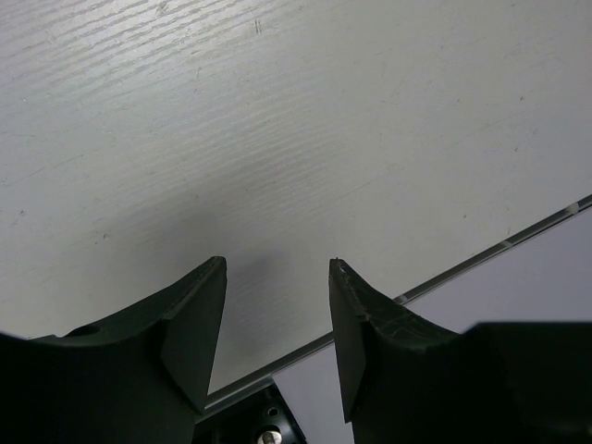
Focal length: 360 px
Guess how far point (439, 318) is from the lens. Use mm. 285
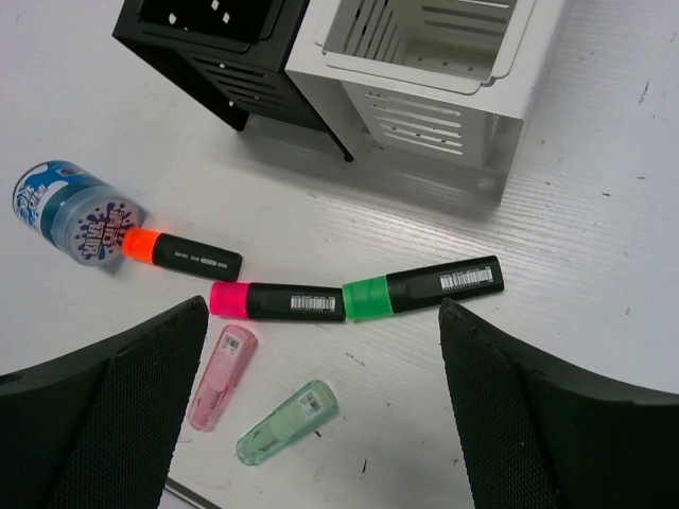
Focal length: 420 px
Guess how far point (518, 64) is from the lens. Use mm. 157
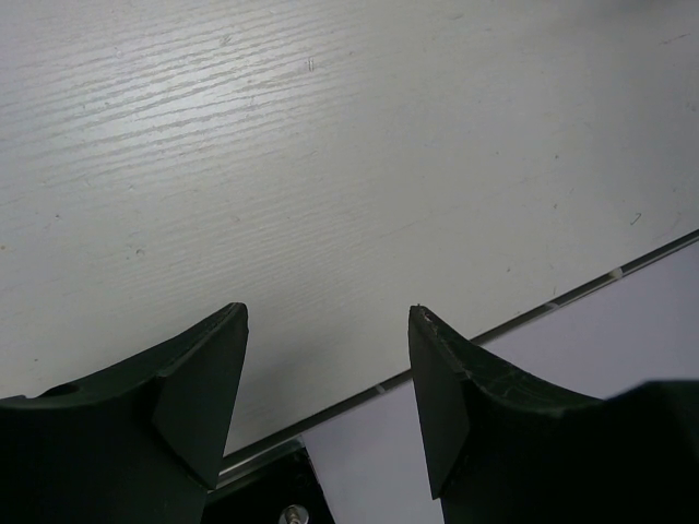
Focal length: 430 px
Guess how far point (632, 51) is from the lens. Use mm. 315
